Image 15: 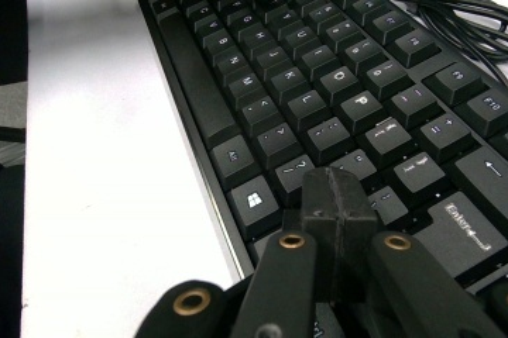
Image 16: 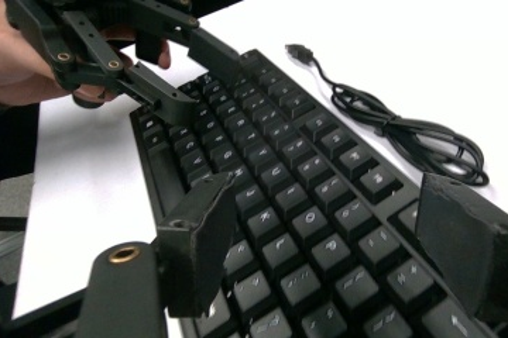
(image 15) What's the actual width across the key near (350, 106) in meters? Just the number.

0.016

